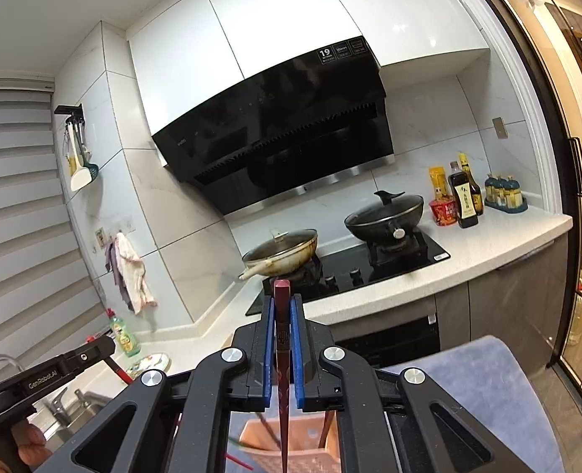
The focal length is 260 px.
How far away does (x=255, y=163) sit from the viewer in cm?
110.5

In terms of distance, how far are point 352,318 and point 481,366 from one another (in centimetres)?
41.9

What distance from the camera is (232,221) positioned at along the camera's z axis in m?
1.36

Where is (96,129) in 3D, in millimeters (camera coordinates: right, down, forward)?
(-773, -434, 753)

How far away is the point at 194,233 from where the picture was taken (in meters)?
1.06

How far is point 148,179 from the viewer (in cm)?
86.0

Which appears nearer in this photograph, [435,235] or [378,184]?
[435,235]

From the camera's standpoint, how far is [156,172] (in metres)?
0.92

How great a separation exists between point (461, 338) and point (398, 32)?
1.08 metres

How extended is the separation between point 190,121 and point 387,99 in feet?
2.94

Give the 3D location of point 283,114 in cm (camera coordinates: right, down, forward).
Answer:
(-2.4, -43.3, 84.9)

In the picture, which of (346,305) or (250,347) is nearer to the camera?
(250,347)

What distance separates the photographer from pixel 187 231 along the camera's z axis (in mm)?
1012

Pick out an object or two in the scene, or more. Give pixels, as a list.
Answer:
- dark red chopstick [283, 377]

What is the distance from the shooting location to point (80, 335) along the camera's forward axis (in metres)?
0.78

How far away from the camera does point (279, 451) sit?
0.819 feet

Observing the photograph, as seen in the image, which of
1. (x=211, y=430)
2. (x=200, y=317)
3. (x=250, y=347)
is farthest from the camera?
(x=200, y=317)

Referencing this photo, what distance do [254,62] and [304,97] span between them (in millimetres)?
227
